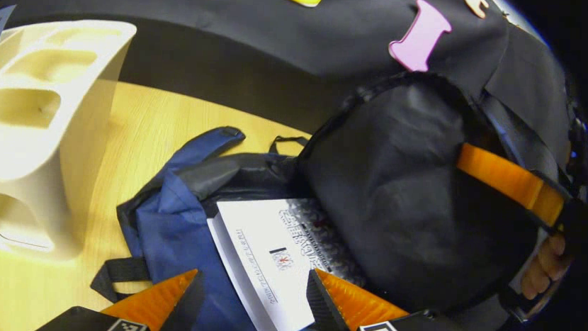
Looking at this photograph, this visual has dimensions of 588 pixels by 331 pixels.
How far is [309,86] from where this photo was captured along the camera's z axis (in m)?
0.50

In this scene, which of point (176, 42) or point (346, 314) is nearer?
point (346, 314)

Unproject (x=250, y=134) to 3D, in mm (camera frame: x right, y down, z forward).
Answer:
(-89, -74, 454)

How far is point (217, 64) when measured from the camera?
392 mm

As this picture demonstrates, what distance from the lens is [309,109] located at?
55.7 centimetres

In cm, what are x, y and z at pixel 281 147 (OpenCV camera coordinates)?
(-2.6, -4.4, 47.2)

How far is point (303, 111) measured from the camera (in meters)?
0.56

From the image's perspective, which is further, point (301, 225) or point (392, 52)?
point (392, 52)

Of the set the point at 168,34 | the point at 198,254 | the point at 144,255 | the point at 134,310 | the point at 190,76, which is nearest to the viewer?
the point at 134,310

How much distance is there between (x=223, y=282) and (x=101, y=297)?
119 millimetres

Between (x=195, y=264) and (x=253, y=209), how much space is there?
8.6 centimetres

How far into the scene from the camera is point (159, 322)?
60 mm

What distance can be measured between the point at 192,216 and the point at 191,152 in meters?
0.13

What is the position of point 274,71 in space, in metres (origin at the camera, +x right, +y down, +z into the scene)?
(-0.036, -0.233, 0.447)

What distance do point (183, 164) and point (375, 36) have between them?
1.719 feet

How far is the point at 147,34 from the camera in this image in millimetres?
284

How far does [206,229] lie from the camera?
0.20m

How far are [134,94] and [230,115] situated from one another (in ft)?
0.70

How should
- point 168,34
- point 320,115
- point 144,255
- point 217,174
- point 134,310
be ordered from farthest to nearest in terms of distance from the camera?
1. point 320,115
2. point 168,34
3. point 217,174
4. point 144,255
5. point 134,310

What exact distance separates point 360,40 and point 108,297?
2.120 feet

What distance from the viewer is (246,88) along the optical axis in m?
0.46

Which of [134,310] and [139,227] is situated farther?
[139,227]

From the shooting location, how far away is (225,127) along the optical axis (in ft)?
1.28
